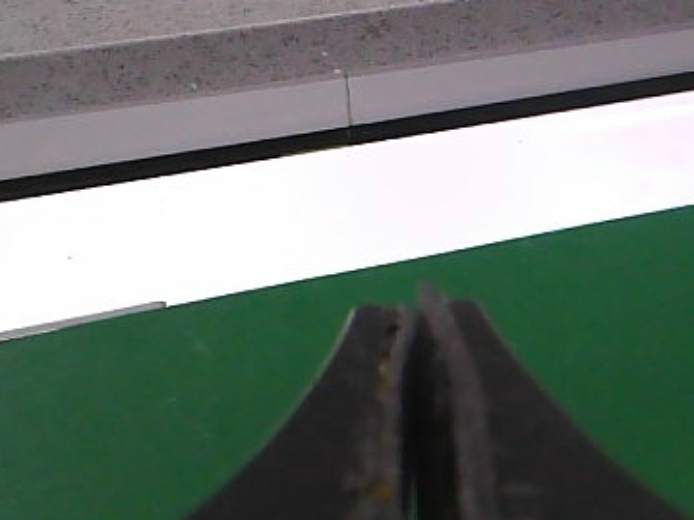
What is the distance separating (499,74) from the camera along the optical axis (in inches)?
23.41

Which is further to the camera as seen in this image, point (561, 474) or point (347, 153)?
point (347, 153)

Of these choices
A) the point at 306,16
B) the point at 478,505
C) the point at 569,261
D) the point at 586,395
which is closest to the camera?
the point at 478,505

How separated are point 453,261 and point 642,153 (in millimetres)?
215

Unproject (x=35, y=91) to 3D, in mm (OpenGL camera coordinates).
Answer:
(-177, 96, -547)

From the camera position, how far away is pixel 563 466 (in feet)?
0.257

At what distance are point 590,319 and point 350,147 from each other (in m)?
0.258

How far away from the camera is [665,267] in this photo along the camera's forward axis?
0.399m

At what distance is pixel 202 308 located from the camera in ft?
1.343

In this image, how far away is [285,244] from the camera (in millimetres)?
541

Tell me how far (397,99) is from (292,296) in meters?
0.228

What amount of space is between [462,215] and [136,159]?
209 mm

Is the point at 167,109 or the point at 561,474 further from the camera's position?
the point at 167,109

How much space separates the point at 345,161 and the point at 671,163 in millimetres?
200

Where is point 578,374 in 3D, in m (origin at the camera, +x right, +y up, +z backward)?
(0.088, -0.043, -0.364)

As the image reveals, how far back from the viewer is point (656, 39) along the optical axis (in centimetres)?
59.4

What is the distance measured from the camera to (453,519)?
0.296 feet

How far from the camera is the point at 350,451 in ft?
0.272

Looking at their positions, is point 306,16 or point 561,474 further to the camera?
point 306,16

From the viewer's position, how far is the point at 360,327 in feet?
0.363

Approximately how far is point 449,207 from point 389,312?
442 mm

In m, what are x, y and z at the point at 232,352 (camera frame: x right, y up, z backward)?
(-0.045, -0.036, -0.390)

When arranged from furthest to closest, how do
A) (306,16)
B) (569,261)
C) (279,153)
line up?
(279,153)
(306,16)
(569,261)
